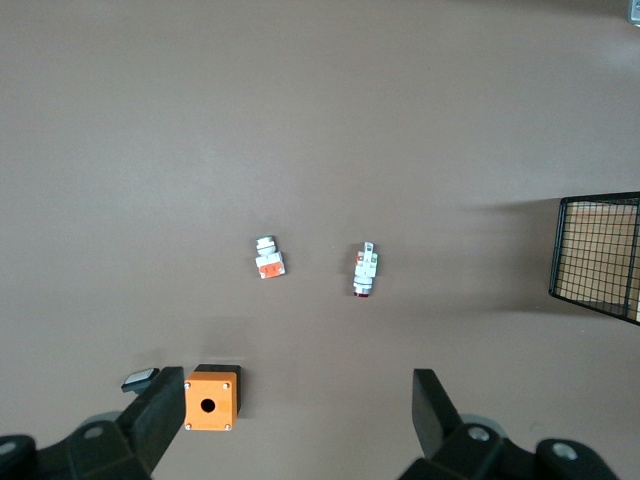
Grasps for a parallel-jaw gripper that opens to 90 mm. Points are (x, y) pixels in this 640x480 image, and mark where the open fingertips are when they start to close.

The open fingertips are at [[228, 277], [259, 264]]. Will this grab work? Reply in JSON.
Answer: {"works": false, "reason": "finger_hits_object"}

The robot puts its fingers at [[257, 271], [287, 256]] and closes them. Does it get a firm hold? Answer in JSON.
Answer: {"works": true}

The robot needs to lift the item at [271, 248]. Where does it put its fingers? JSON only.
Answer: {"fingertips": [[252, 262], [286, 250]]}

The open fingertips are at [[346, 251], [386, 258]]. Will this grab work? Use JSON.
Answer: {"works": true}

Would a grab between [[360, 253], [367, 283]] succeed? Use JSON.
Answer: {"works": false, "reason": "too_narrow"}

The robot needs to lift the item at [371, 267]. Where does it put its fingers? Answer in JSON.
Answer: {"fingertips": [[348, 266], [379, 270]]}

